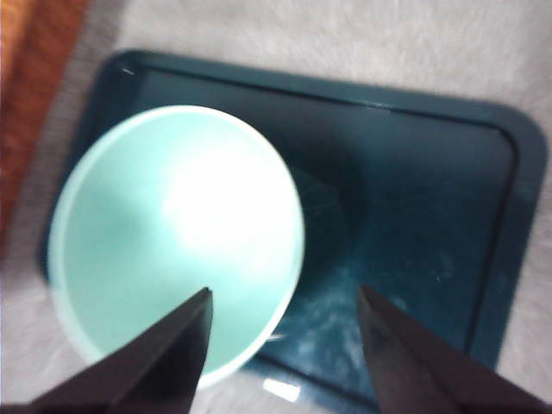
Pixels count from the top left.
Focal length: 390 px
approach-axis distance from the fingertips to the black tray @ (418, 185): 8.0 centimeters.
TCP to the teal bowl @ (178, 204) along tool axis: 10.7 centimeters.
lateral correction for the teal bowl: Left.
the black tray lateral position vs fingertips: Right by 6.7 centimeters.
